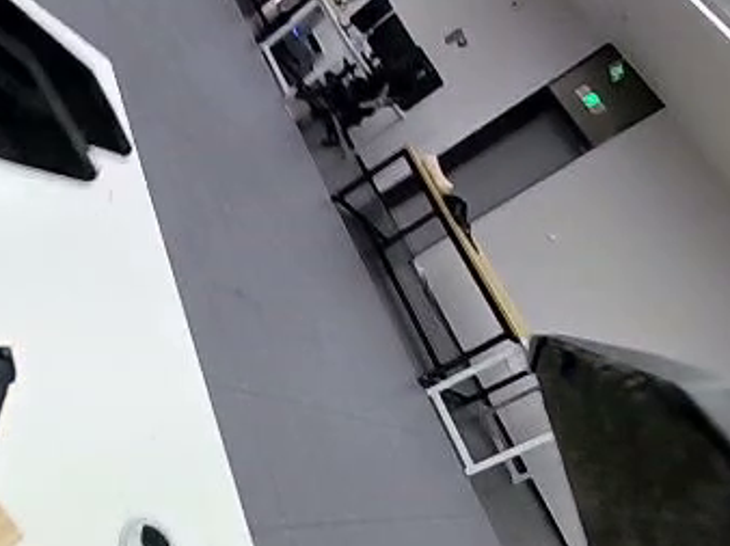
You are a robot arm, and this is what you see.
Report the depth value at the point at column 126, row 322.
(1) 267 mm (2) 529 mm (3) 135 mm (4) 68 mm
(2) 529 mm
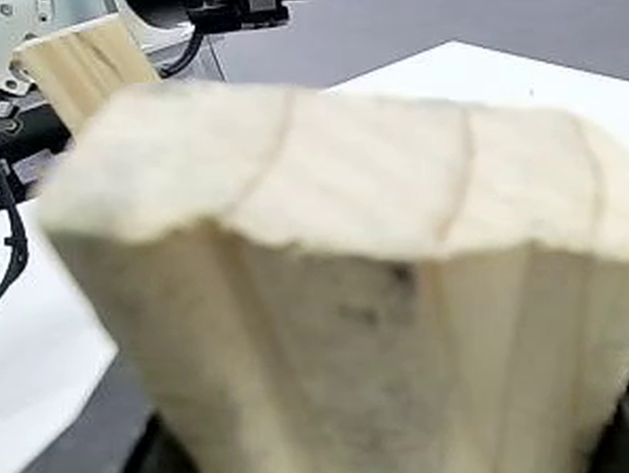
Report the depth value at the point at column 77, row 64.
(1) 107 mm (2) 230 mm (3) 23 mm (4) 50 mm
(2) 230 mm
